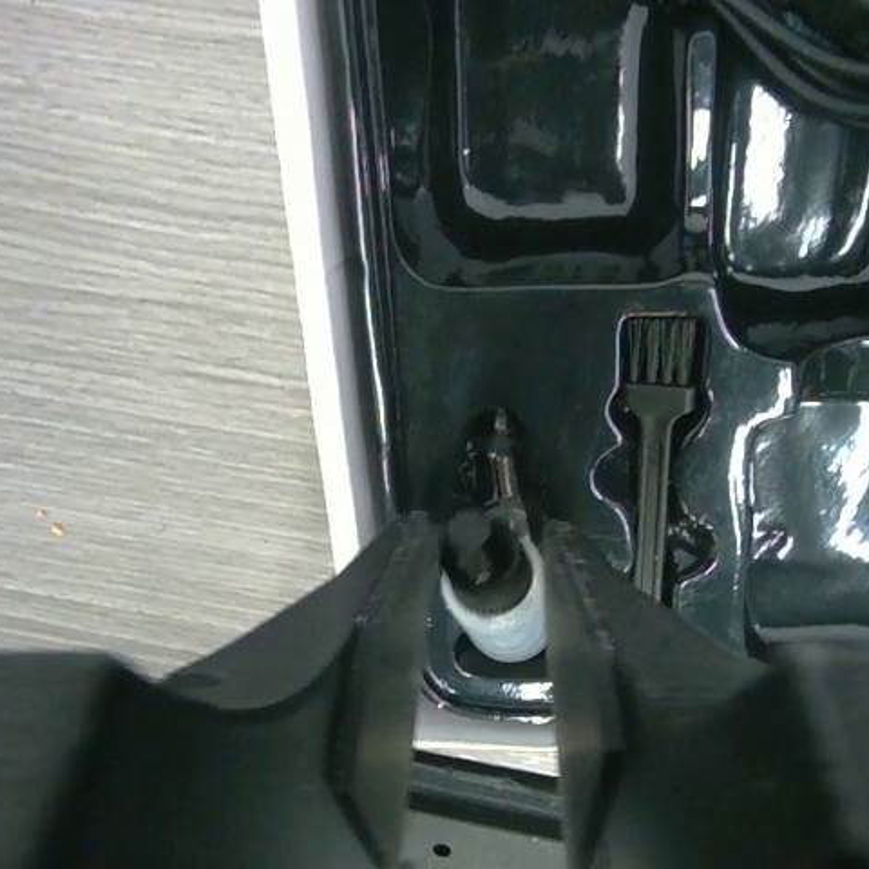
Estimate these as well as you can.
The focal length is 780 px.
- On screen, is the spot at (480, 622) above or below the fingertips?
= below
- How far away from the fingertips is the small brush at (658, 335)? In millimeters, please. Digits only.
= 49
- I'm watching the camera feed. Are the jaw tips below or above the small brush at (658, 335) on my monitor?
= below
